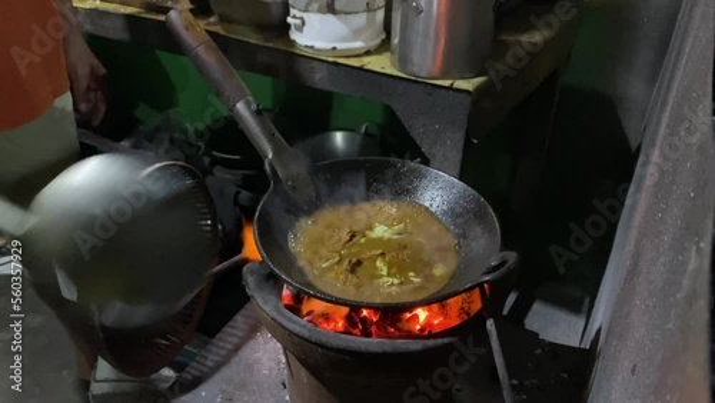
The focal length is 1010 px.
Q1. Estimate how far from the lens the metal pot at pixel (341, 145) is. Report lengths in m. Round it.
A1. Approx. 1.9m.

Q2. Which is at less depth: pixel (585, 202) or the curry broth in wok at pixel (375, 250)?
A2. The curry broth in wok at pixel (375, 250).

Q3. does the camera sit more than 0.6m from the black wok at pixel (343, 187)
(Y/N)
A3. Y.

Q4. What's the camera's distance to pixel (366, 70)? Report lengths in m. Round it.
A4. Approx. 1.6m.

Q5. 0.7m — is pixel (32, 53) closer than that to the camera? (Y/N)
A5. N.

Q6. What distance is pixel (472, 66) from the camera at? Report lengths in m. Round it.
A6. Approx. 1.5m.

